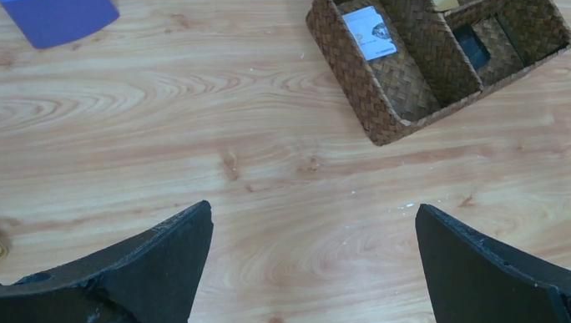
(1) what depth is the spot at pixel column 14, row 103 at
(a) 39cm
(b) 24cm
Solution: a
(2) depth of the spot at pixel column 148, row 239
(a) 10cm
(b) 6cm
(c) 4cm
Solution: a
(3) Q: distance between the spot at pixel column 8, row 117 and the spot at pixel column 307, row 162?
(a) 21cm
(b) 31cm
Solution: b
